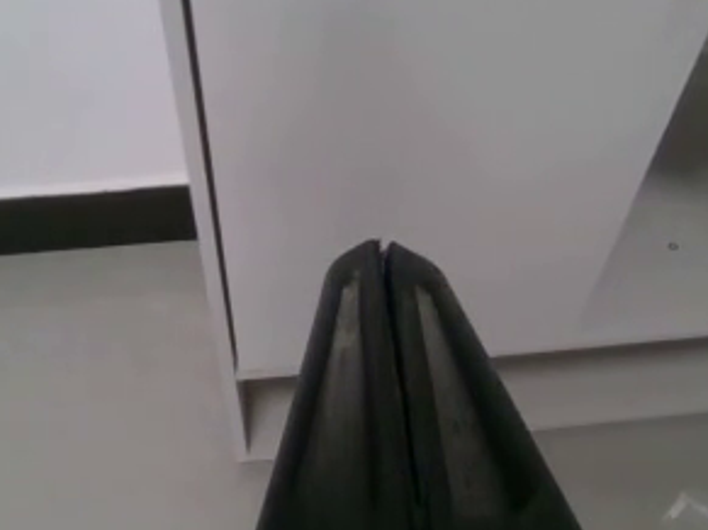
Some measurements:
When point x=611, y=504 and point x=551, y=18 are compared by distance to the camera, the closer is point x=551, y=18.
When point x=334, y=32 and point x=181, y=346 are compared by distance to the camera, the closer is point x=334, y=32.
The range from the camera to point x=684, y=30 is 42 cm.
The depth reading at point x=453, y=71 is 42 cm.
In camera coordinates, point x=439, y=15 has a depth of 39 cm.
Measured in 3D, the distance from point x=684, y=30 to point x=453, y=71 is 12 cm.
